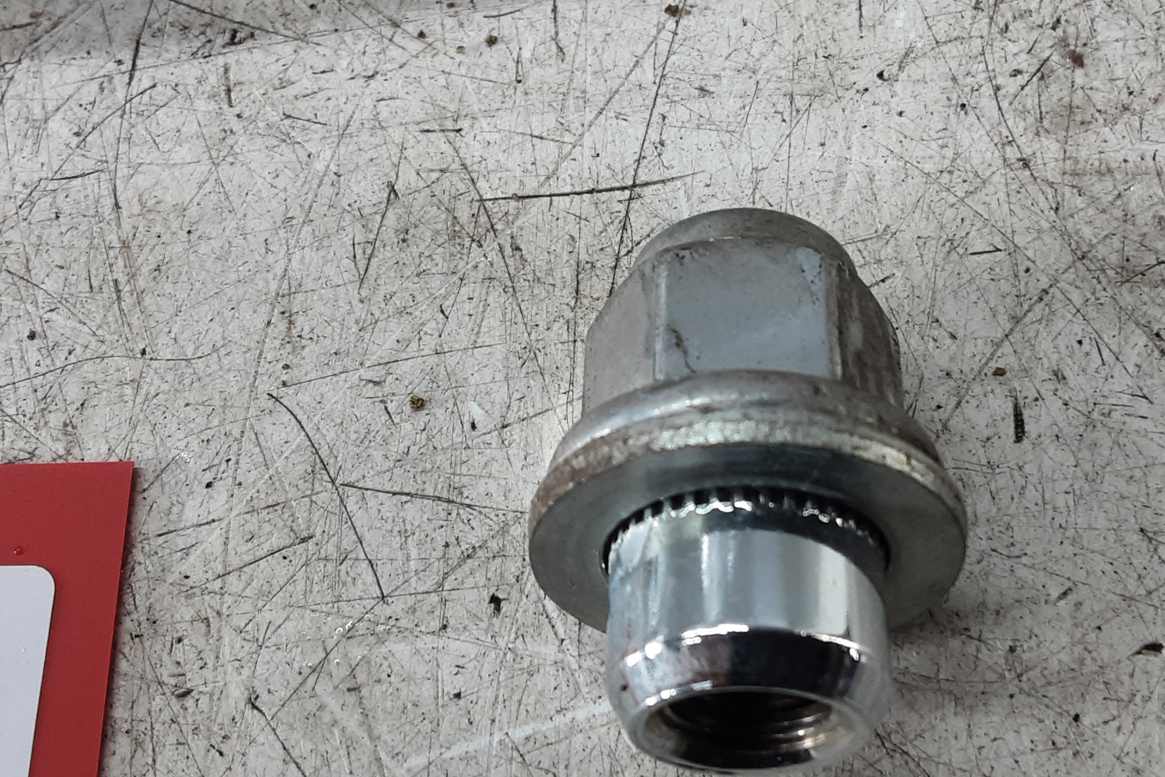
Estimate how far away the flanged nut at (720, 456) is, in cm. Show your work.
Endpoints: (748, 209), (748, 770)
Actual size ≈ 4.1 cm
Apparent size = 770 - 209 = 561 px
Focal length ≈ 1420 px
Distance = focal length × actual size / apparent size = 1420 × 4.1 / 561 = 10.4 cm
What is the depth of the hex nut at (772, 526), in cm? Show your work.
Endpoints: (747, 209), (747, 772)
Actual size ≈ 4.1 cm
Apparent size = 772 - 209 = 563 px
Distance = focal length × actual size / apparent size = 1420 × 4.1 / 563 = 10.3 cm
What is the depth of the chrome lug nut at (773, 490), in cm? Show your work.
Endpoints: (748, 207), (748, 772)
Actual size ≈ 4.1 cm
Apparent size = 772 - 207 = 565 px
Distance = focal length × actual size / apparent size = 1420 × 4.1 / 565 = 10.3 cm
